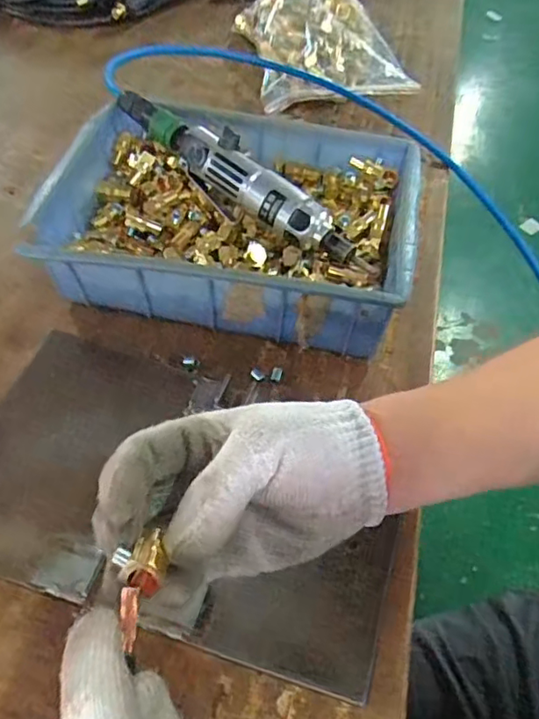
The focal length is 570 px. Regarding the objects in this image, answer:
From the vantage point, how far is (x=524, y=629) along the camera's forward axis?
0.50 m

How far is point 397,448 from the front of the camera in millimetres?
312

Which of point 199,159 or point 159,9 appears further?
point 159,9

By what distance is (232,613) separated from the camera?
340mm

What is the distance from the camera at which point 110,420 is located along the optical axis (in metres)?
0.40

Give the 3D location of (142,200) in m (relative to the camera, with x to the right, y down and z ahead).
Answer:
(-0.116, -0.145, 0.521)

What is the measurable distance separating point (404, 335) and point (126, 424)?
0.804 ft

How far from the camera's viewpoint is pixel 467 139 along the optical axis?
2.08m

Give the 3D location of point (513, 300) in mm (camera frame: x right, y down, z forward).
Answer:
(660, -160, 1534)

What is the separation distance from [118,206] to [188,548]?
1.162ft

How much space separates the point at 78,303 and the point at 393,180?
0.30 meters

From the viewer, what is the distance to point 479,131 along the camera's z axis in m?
1.98

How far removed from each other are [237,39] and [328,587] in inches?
28.89

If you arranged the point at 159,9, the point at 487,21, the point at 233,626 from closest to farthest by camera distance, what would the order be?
the point at 233,626 → the point at 159,9 → the point at 487,21

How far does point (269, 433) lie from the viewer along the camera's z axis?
0.892 feet

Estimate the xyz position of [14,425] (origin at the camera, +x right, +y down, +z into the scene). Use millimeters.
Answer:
(-179, 47, 399)

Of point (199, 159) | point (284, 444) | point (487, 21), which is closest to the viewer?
point (284, 444)

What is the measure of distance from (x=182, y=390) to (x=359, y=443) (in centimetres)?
17.5

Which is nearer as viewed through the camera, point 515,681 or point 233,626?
point 233,626

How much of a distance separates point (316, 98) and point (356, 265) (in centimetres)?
31.9

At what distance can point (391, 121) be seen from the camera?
650mm

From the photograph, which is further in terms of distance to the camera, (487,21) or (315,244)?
(487,21)

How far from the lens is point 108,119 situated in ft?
1.73
